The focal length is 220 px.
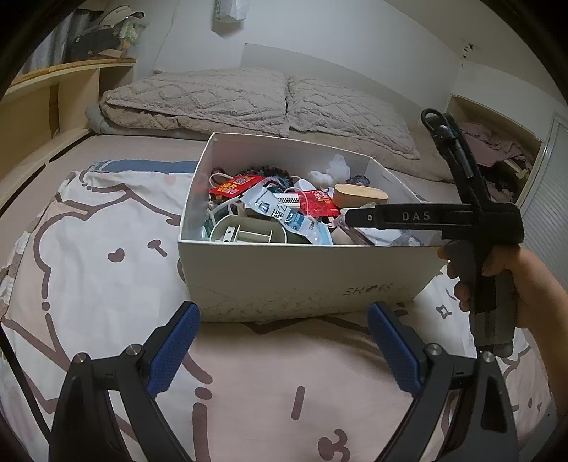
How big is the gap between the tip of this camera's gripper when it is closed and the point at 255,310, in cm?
7.9

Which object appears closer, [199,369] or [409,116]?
[199,369]

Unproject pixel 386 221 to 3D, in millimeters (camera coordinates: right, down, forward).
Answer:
(83, -18, 160)

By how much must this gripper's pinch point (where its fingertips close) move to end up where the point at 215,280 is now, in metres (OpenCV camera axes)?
(-0.051, -0.006, 0.030)

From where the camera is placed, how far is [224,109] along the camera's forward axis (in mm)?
618

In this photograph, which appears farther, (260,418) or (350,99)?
(350,99)

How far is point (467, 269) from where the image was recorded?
5.28 inches

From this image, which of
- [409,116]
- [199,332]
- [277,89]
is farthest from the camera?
[409,116]

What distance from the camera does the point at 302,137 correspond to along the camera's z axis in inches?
28.05

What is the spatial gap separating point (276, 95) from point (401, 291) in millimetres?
796

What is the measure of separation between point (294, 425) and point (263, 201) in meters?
0.205

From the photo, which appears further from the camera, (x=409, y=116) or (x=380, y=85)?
(x=409, y=116)

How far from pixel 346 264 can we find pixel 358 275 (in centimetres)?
2.7

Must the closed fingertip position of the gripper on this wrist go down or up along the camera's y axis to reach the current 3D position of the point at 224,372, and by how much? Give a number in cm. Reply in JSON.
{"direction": "down", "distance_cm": 7.9}

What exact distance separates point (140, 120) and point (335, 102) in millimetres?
741

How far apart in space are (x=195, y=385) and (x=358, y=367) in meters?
0.158

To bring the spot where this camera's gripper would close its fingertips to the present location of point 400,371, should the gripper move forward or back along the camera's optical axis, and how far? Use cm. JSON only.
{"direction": "back", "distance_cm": 6.2}

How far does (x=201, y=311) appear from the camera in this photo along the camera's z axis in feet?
0.621

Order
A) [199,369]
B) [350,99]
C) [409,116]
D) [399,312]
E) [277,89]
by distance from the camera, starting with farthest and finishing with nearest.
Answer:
1. [409,116]
2. [350,99]
3. [277,89]
4. [399,312]
5. [199,369]

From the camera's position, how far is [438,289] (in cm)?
30.1

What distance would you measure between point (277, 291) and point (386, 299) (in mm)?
152

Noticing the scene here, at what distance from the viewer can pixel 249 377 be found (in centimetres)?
16.7

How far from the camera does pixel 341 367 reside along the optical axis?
0.622 feet

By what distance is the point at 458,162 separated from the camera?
11.7 cm

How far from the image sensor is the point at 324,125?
0.727 m

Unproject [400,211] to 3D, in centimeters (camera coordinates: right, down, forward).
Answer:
(9.1, -2.5, 14.9)

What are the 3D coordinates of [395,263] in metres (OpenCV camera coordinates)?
(0.109, 0.018, 0.190)
